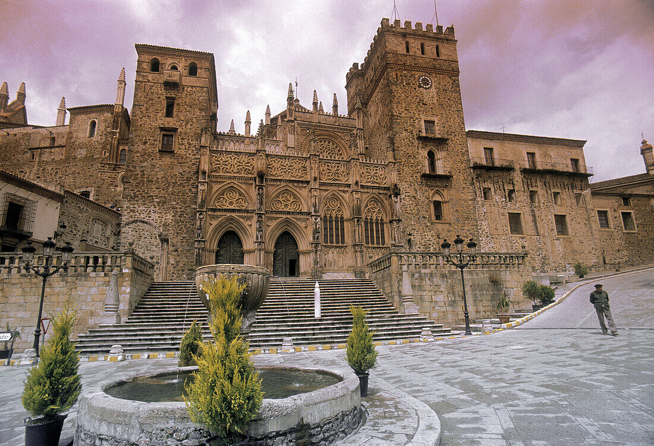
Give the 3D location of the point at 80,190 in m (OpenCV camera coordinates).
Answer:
(-20.69, -2.72, 29.97)

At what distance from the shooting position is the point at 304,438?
11.7ft

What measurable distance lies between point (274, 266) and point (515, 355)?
15.7 meters

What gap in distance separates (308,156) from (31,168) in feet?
85.3

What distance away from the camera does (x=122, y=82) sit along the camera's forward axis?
1389 inches

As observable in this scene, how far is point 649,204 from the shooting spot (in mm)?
31656

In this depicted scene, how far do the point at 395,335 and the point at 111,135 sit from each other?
99.8ft

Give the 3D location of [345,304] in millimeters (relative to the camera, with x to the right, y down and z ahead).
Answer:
(846, 3693, 16125)

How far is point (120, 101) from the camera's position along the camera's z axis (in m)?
34.0

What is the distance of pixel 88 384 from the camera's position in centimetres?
647

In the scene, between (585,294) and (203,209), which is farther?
(203,209)

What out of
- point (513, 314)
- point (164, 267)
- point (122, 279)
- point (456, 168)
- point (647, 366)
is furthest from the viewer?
point (456, 168)

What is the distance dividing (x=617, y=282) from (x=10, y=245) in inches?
1348

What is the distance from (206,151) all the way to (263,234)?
249 inches

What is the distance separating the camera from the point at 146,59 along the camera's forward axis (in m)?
24.8

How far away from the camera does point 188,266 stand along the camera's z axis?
21375mm

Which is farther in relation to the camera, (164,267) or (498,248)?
(498,248)

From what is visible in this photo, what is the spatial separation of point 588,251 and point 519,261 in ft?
50.3

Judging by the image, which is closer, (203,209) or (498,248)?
(203,209)

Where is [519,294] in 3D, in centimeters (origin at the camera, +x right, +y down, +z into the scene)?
(983, 362, 1819)

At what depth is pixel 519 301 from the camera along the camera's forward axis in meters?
18.1

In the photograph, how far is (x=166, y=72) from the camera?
82.0ft

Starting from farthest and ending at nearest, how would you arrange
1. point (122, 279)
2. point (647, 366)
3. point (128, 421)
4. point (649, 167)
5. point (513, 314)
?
1. point (649, 167)
2. point (513, 314)
3. point (122, 279)
4. point (647, 366)
5. point (128, 421)
